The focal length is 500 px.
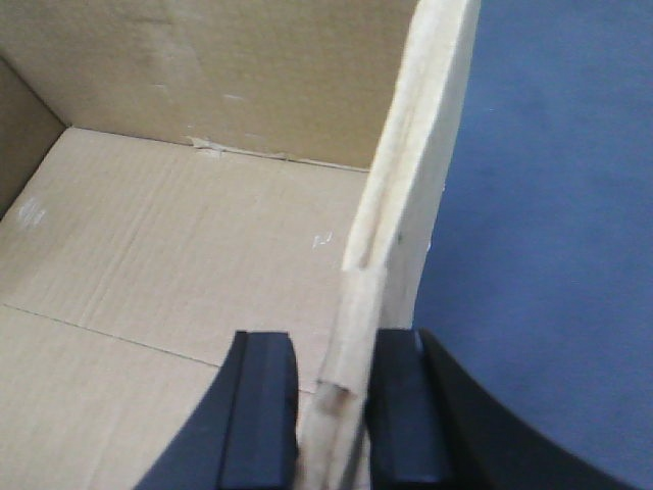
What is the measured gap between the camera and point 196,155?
0.364m

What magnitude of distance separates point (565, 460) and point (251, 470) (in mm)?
42

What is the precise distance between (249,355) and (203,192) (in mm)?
269

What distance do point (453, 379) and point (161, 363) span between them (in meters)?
0.247

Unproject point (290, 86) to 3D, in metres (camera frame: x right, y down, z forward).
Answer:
(-0.020, -0.081, 0.282)

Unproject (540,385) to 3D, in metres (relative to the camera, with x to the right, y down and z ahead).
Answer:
(0.183, 0.135, 0.423)

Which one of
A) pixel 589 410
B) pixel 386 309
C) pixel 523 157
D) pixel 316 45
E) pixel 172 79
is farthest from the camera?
pixel 523 157

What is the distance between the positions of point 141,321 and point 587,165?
0.467 m

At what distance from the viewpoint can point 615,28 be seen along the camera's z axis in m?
0.620

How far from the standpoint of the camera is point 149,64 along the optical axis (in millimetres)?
300

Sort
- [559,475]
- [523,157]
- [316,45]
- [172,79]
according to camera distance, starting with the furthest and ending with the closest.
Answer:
[523,157] → [172,79] → [316,45] → [559,475]

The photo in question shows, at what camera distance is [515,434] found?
0.232ft

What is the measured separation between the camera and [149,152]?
1.229 feet

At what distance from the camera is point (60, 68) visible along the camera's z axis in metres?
0.333

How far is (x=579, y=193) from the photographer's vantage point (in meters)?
0.513

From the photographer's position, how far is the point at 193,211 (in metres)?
0.342

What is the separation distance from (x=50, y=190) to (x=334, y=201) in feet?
0.715

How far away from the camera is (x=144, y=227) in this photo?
1.127 ft

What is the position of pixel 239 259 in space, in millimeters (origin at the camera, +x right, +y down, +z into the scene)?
(-56, 21, 319)

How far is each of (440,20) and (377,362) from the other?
7.6cm

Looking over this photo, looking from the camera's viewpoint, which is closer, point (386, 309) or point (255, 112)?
point (386, 309)

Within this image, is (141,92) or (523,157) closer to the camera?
(141,92)

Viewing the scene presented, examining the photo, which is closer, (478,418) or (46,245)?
(478,418)
